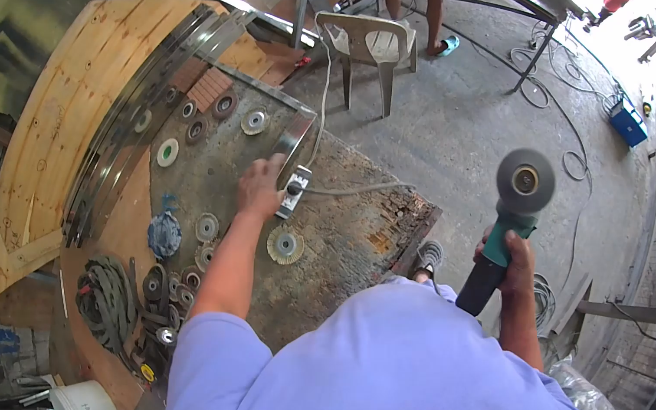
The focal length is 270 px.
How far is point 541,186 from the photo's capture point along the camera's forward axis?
0.271m

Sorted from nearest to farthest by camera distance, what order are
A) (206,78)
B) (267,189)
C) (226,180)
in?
1. (267,189)
2. (226,180)
3. (206,78)

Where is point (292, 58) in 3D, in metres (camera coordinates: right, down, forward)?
(-0.239, -0.972, 1.566)

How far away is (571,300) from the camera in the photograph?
1032 millimetres

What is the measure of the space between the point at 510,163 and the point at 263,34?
1638 millimetres

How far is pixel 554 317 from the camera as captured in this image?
1.046 meters

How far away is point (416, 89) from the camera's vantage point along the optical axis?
147.1 centimetres

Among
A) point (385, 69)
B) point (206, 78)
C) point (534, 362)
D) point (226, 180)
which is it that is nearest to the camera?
point (534, 362)

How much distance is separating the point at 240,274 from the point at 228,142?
0.468m

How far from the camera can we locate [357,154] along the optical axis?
0.640 m

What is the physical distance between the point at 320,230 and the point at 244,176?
0.216 meters

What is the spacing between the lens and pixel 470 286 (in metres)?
0.360

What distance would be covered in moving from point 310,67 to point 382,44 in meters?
0.611

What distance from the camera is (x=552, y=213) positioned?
1169 millimetres

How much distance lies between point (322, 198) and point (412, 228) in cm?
22.5

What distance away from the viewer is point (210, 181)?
71.4 centimetres

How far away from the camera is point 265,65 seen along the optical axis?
4.858 ft

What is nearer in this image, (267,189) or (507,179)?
(507,179)

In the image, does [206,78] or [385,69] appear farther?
[385,69]

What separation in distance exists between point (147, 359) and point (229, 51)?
5.090 feet

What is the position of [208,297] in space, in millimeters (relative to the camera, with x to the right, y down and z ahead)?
(-169, 127, 333)

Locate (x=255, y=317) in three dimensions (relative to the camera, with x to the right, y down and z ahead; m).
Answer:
(-0.187, 0.283, 0.619)
